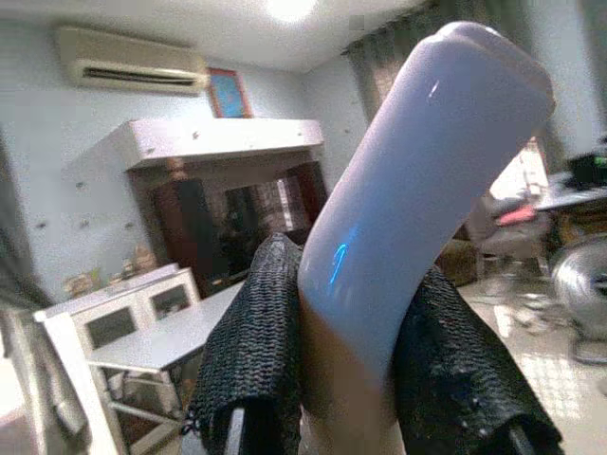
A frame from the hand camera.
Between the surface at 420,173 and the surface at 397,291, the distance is two centimetres.
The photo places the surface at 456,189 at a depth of seven centimetres.
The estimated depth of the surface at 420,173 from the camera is six centimetres.
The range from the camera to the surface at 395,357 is seven centimetres.
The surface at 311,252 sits seven centimetres from the camera.
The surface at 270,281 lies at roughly seven centimetres from the camera.
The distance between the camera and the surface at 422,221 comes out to seven centimetres.
